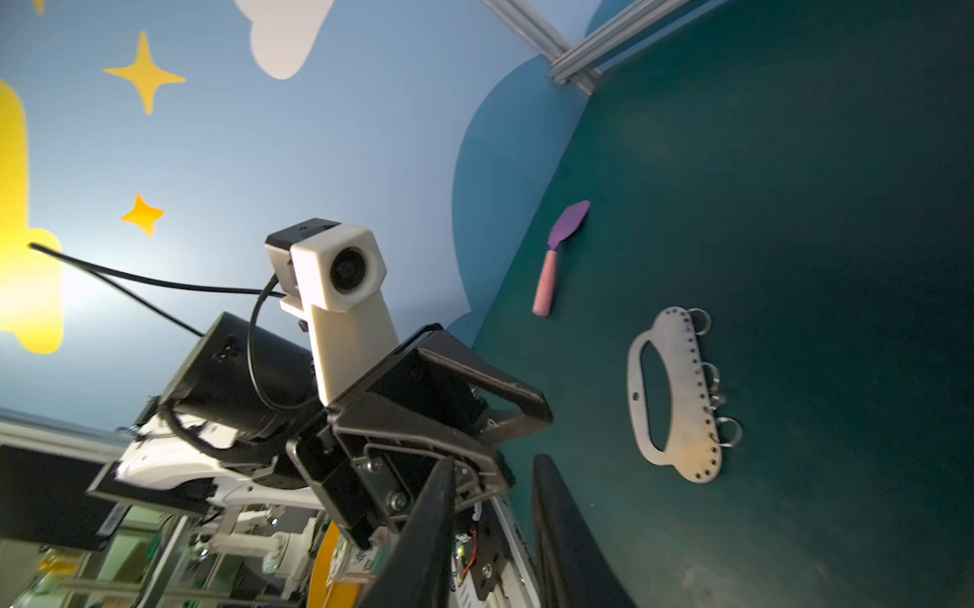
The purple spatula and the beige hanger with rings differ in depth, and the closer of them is the beige hanger with rings.
